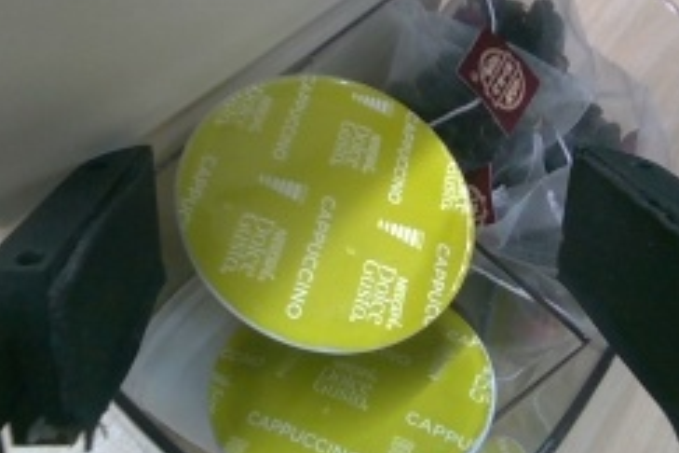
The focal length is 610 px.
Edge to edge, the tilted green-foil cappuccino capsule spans 4 centimeters.
